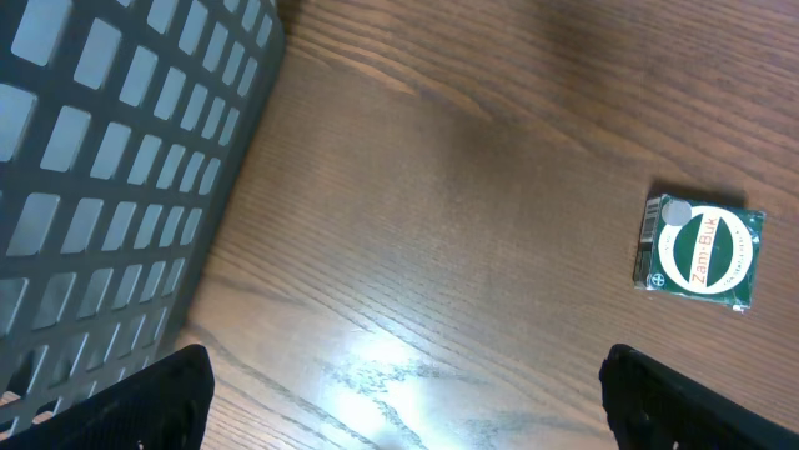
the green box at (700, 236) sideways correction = right by 19.2 cm
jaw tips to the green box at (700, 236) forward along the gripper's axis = 15.8 cm
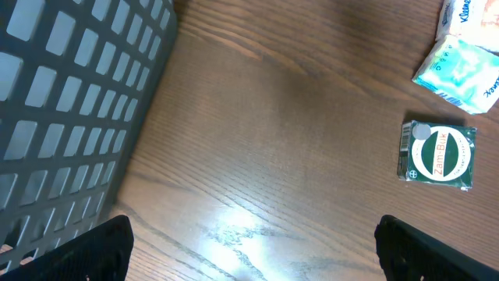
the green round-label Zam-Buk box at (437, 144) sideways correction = right by 19.2 cm
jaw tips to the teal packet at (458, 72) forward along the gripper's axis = 18.9 cm
